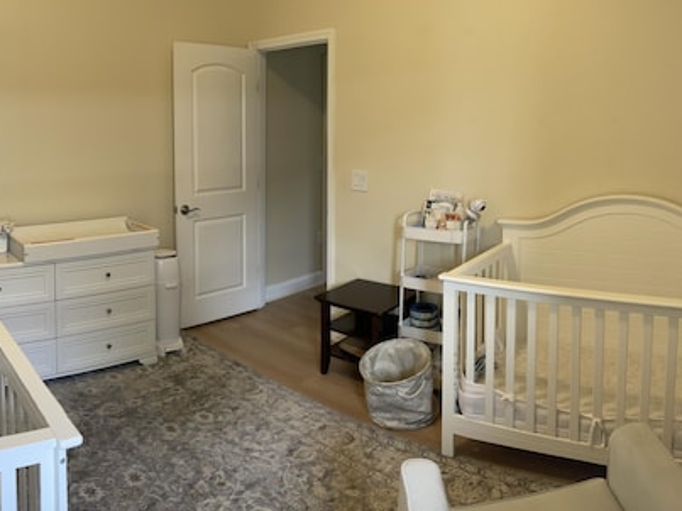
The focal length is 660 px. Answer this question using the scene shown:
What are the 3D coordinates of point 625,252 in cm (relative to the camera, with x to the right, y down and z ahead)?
(128, -1, 311)

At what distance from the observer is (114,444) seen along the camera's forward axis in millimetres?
2811

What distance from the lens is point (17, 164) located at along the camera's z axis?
3.62 m

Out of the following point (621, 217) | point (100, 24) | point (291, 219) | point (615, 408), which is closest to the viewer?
point (615, 408)

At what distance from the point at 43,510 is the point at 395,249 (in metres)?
2.85

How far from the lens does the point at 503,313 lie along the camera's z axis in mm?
3281

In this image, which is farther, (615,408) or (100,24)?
(100,24)

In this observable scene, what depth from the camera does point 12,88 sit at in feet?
11.6

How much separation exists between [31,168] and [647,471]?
339 centimetres

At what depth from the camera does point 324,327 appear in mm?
3645

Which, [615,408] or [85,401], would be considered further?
[85,401]

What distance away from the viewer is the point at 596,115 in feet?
10.4

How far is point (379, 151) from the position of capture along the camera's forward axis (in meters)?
3.91

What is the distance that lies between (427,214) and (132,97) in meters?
1.99

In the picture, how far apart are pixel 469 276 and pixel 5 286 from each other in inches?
89.5

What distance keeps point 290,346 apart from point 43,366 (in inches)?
57.2

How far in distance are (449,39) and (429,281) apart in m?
1.28

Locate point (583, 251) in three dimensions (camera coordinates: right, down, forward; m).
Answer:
(1.12, -0.02, 3.19)

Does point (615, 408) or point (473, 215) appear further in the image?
point (473, 215)

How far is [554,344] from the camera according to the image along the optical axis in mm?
2491

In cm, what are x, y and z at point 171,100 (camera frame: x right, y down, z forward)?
(-111, -101, 422)

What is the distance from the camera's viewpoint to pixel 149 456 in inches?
107

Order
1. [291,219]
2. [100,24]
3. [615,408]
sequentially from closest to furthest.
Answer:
[615,408] → [100,24] → [291,219]
